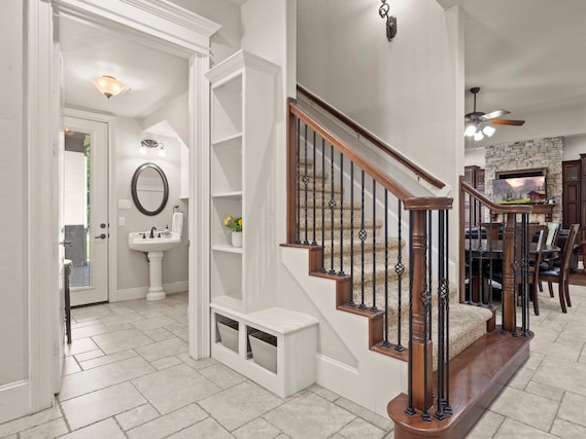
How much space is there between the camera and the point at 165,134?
5308 mm

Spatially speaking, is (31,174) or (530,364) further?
(530,364)

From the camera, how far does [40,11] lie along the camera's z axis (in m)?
2.06

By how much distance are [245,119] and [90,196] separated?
322cm

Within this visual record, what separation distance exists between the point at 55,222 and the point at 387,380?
7.12 ft

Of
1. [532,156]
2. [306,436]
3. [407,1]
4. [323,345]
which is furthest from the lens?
[532,156]

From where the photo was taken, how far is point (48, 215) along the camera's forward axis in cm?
213

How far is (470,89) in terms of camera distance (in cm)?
588

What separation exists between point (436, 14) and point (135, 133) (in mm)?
4130

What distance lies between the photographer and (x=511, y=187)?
9.06 m

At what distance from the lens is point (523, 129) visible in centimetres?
728

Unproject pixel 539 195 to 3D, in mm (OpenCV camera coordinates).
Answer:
(6343, -607, 8683)

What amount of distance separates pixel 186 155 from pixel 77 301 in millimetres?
2424

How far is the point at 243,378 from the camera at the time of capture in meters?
2.42

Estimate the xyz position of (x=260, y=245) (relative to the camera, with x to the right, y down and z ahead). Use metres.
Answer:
(-0.24, 0.19, 2.58)

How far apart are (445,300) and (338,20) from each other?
3.93m

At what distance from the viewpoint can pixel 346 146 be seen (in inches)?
86.2

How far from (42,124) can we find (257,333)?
6.15 ft

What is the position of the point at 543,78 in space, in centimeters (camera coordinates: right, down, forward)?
(402, -226, 540)

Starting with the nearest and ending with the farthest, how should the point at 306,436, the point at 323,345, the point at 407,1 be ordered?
the point at 306,436, the point at 323,345, the point at 407,1

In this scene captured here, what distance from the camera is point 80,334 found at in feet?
11.3

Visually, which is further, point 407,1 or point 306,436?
point 407,1

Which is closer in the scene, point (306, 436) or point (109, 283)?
point (306, 436)
